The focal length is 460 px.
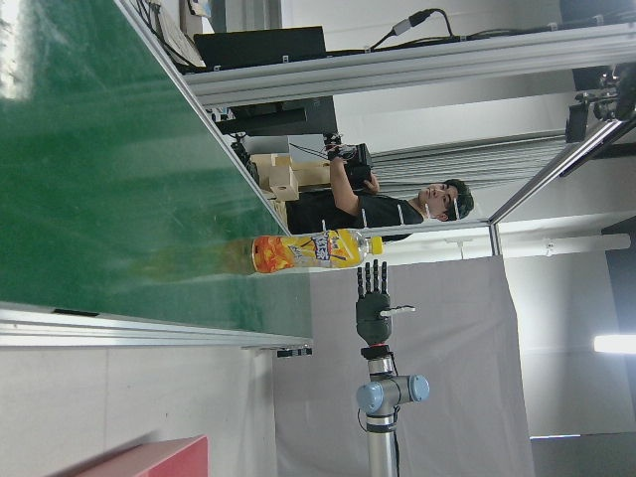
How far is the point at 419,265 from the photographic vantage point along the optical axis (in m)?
1.815

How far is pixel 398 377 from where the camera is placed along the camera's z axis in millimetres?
1350

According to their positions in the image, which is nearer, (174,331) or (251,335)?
(174,331)

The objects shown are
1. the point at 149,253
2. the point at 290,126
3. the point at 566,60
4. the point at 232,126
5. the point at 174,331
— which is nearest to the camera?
the point at 149,253

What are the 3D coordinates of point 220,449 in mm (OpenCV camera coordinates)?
(-243, 517, 1121)

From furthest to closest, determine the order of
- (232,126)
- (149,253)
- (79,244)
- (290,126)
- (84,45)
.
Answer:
(290,126)
(232,126)
(149,253)
(84,45)
(79,244)

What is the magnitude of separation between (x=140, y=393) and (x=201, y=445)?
0.133 m

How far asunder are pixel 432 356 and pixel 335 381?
0.382m

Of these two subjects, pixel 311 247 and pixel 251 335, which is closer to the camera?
pixel 251 335

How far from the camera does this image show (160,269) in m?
0.404

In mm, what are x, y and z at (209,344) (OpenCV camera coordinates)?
(-125, 121, 522)

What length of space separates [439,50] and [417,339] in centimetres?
127.3

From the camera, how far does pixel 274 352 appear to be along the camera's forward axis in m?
1.807

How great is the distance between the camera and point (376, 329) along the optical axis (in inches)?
56.11

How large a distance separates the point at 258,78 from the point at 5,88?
51.0 cm

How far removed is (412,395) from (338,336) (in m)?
0.530

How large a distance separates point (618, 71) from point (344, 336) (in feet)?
4.180

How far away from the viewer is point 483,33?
0.708 meters

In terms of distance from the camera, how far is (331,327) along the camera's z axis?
1799 millimetres

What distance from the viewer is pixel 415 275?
1.813 meters

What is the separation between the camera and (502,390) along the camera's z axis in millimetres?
1689

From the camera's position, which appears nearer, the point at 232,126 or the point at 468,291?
the point at 232,126

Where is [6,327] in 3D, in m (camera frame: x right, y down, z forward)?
(-0.159, 0.045, 0.233)
